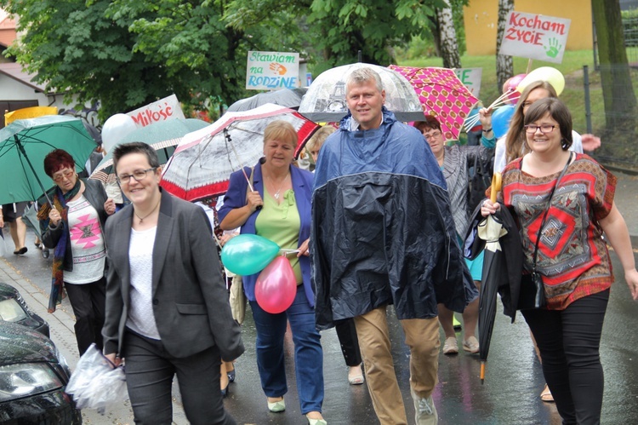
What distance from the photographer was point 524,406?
233 inches

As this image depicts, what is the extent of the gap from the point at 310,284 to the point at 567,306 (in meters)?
1.76

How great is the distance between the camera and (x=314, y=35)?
15.6 meters

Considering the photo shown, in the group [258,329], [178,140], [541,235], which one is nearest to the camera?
[541,235]

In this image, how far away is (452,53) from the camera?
22453 mm

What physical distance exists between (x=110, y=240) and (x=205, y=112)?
18.7 metres

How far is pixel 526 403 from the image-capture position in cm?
600

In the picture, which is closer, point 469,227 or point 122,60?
point 469,227

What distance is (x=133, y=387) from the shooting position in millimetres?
4473

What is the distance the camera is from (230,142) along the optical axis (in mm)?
6730

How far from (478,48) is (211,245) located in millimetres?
30460

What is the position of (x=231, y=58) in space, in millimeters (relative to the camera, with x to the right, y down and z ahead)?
(-1928, -3405, 20391)

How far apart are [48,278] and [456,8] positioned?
9.34 meters

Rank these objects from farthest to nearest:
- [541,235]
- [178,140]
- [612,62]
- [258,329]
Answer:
1. [612,62]
2. [178,140]
3. [258,329]
4. [541,235]

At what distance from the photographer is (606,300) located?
4684mm

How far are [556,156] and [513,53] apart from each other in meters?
7.37

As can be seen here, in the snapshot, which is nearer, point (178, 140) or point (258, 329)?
point (258, 329)

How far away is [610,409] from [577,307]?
147cm

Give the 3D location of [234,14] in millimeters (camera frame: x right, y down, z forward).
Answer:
(-1484, -3461, 16172)

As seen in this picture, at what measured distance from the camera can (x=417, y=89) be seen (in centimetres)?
801

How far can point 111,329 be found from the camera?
4.58 metres

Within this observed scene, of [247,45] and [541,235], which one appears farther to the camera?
[247,45]

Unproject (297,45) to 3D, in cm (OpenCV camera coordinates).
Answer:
(-48, -367, 2031)
